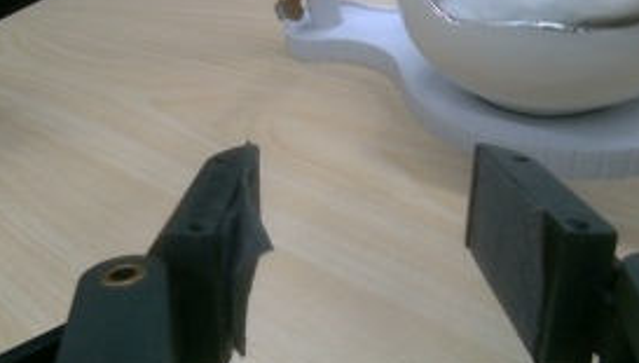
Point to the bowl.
(574, 55)

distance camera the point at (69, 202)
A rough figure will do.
It's roughly 0.26 m from the lens.

